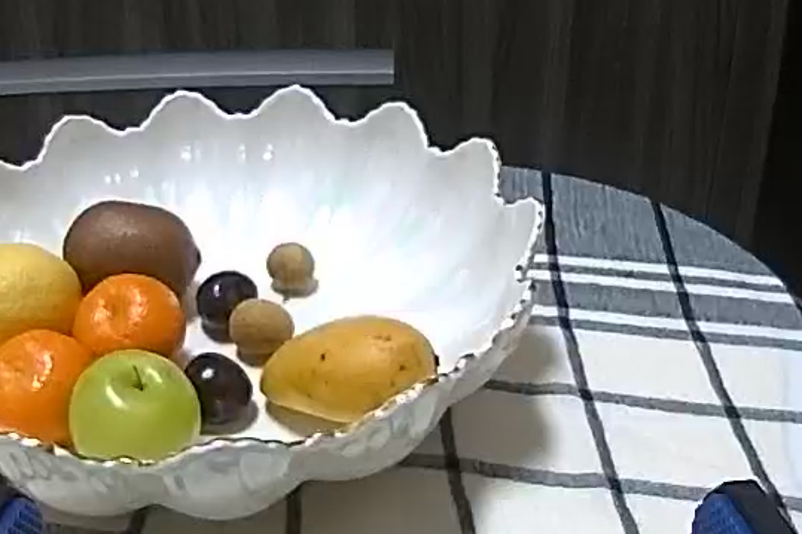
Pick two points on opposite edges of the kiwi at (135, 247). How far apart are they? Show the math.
Actual size ≈ 6.1 cm
Edge pixels: (65, 240), (198, 254)
Size in pixels = √((198 - 65)² + (254 - 240)²) = 134 px
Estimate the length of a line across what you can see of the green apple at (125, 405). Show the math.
Actual size ≈ 4.5 cm
Edge pixels: (70, 405), (198, 405)
Size in pixels = 198 - 70 = 128 px
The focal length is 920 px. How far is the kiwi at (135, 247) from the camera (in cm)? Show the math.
Distance = focal length × actual size / size in pixels = 920 × 6.1 / 134 = 41.9 cm
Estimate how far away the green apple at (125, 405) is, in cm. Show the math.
Distance = focal length × actual size / size in pixels = 920 × 4.5 / 128 = 32.3 cm
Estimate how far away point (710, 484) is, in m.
0.326
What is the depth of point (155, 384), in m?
0.314
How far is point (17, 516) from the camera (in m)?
0.103
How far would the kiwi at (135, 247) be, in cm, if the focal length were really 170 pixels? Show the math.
Distance = focal length × actual size / size in pixels = 170 × 6.1 / 134 = 7.7 cm
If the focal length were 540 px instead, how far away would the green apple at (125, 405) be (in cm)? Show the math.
Distance = focal length × actual size / size in pixels = 540 × 4.5 / 128 = 19.0 cm
